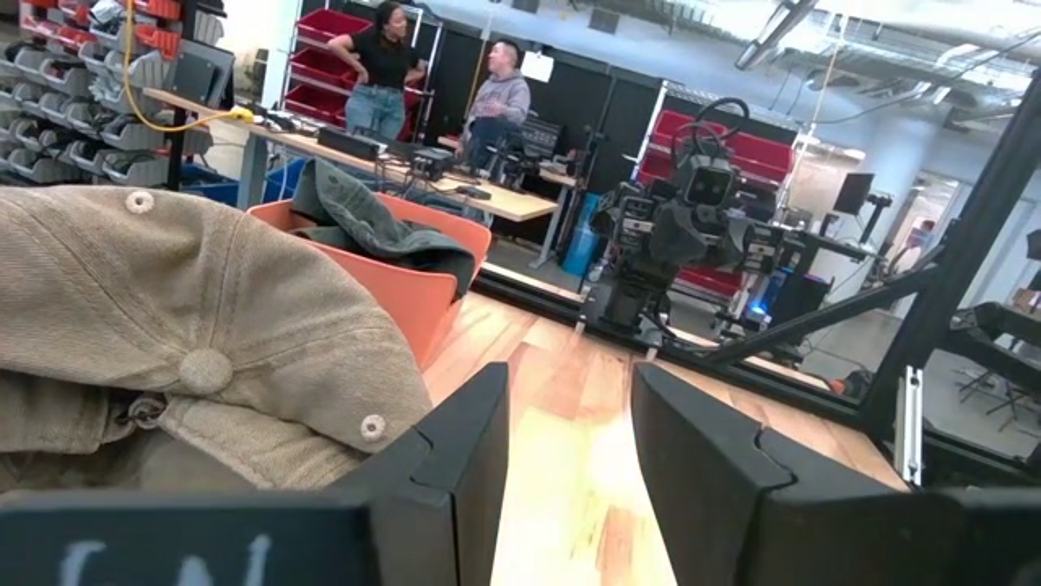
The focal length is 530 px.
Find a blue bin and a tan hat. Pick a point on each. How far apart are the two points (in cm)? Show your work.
Blue bin: pixel (576, 262), depth ≈ 512.2 cm
Tan hat: pixel (192, 332), depth ≈ 18.5 cm
Offset across the image ≈ 71.6 cm
Depth offset = 512.2 - 18.5 = 493.7 cm
Total distance = √(offset across the image² + depth offset²) = √(71.6² + 493.7²) = 498.9 cm
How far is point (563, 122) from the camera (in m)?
5.040
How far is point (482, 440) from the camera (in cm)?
7.4
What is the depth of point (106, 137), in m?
2.527
